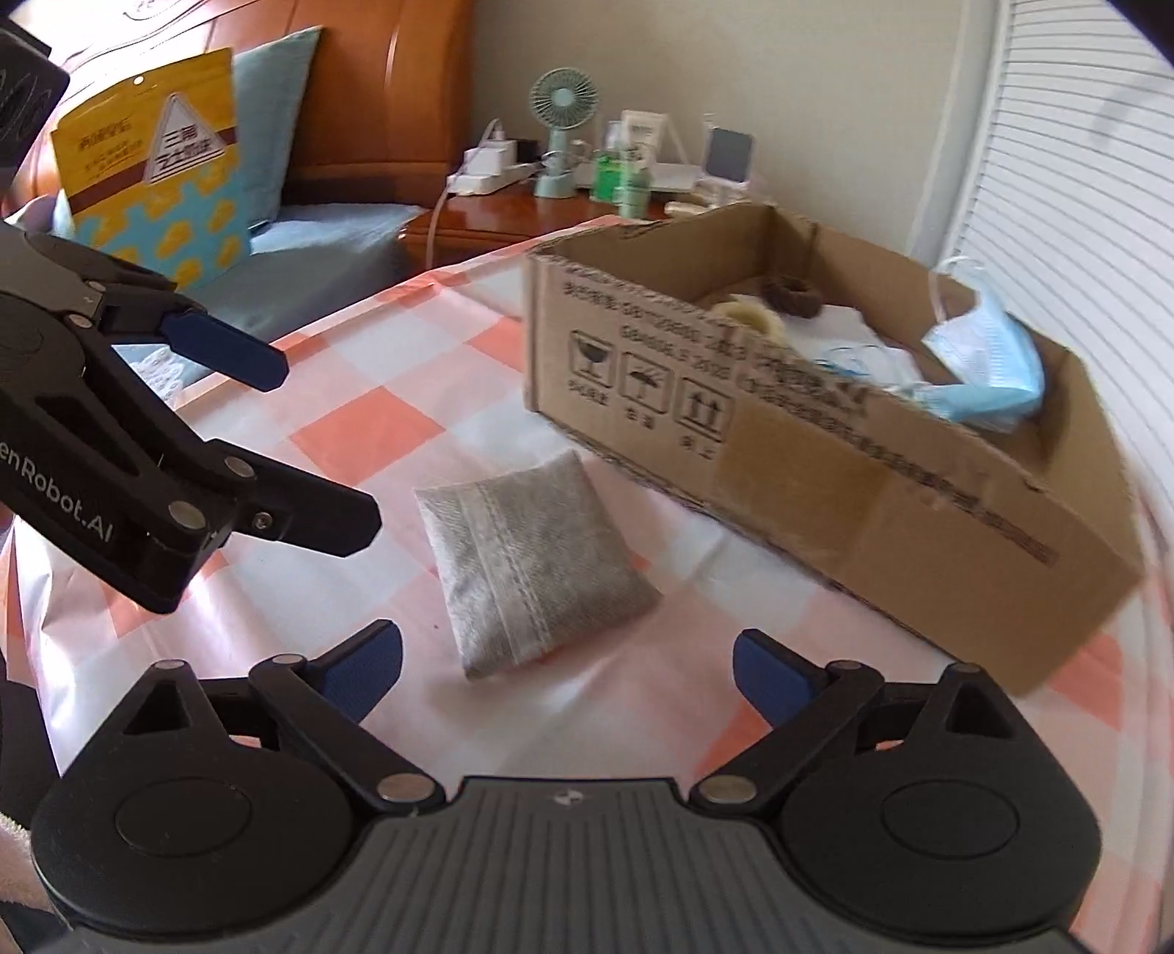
Locate any tabletop with one point. (412, 434)
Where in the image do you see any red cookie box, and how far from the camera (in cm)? This photo doesn't show any red cookie box.
